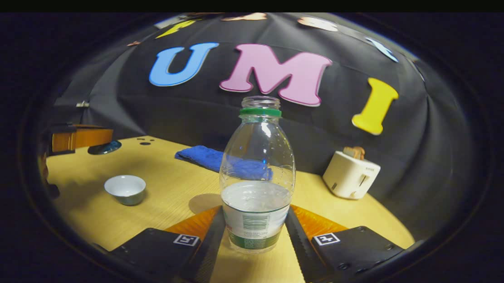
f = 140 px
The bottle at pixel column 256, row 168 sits 3.9 inches from the camera.
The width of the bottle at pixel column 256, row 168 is 2.3 inches.
